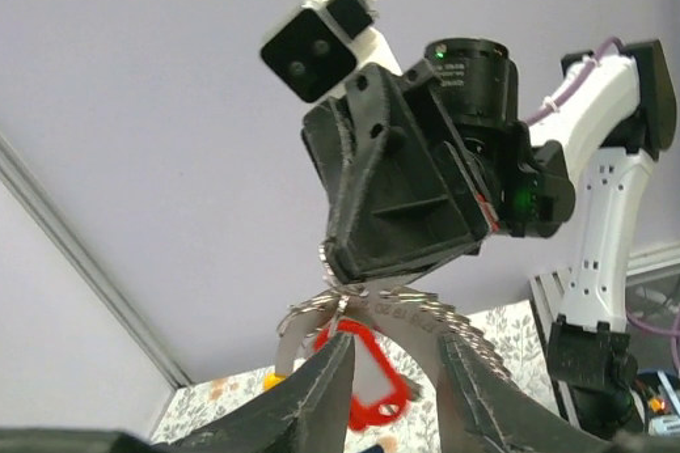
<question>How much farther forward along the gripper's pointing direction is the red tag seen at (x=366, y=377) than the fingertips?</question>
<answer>About 0.008 m.</answer>
